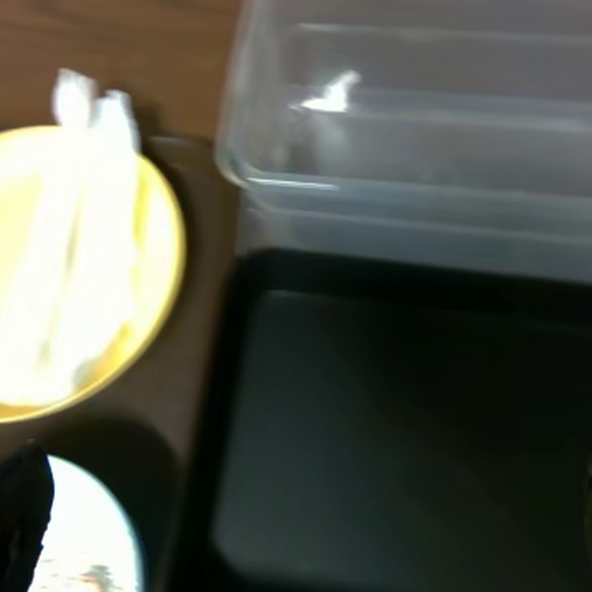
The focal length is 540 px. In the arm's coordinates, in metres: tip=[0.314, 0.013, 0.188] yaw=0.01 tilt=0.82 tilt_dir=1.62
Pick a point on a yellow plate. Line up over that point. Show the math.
Yellow plate: at (0, 165)
Where the gripper would land: (325, 508)
Gap right in the image ≈ -0.207 m
Gap up in the image ≈ 0.201 m
Image right, in the arm's axes = (cos(yaw), sin(yaw)) = (cos(0.01), sin(0.01)) = (1.000, 0.010)
Image up, in the arm's axes = (-sin(yaw), cos(yaw)) = (-0.010, 1.000)
Move = gap right × image right + gap up × image up = -0.207 × (1.000, 0.010) + 0.201 × (-0.010, 1.000) = (-0.209, 0.199) m
Target = tip + move = (0.314, 0.013) + (-0.209, 0.199) = (0.105, 0.212) m
Length of the move = √((-0.209)² + 0.199²) = 0.289 m
Lined up to begin with (within 0.02 m)? 0.289 ≥ 0.02, so no
